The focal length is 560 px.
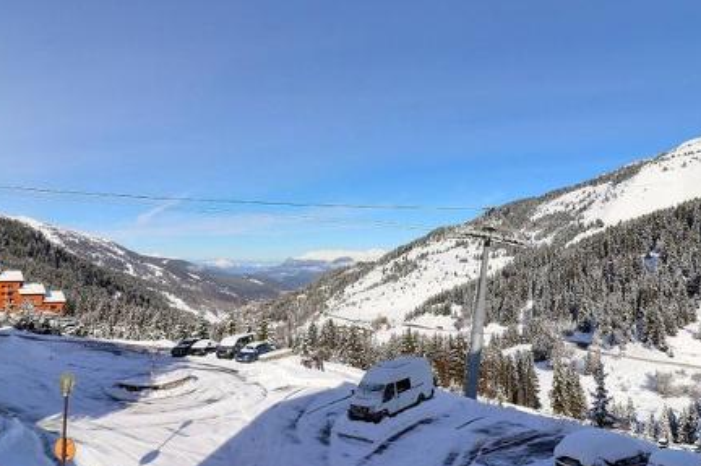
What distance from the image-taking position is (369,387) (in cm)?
2607

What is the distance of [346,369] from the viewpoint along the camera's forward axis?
43497 mm

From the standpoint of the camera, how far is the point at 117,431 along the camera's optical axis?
84.9 ft

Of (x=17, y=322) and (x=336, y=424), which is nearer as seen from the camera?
(x=336, y=424)

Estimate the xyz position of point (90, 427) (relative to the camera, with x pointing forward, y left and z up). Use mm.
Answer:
(26163, 12721, -9521)

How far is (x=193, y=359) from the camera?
46858 millimetres

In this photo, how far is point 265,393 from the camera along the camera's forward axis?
109 feet

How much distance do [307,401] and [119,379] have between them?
51.5 feet

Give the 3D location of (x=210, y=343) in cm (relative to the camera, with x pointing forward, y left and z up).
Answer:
(5212, 1340, -1056)

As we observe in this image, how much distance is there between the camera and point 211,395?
33.2 m

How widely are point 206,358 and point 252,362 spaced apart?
287 inches

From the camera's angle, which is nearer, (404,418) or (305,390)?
(404,418)

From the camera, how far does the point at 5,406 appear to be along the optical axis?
3018cm

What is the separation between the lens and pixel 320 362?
43690mm

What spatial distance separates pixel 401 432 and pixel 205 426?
32.4 feet

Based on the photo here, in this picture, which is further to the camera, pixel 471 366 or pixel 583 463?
pixel 471 366

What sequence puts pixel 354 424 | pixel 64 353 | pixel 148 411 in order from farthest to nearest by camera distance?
1. pixel 64 353
2. pixel 148 411
3. pixel 354 424

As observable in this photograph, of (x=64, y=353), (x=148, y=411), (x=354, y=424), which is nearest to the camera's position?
(x=354, y=424)

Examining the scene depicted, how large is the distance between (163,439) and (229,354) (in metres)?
23.7

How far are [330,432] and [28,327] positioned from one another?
63.7 m

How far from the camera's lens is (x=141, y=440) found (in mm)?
24452

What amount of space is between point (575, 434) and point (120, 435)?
19434 millimetres

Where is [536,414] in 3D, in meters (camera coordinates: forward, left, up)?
(26.22, -8.65, -8.53)
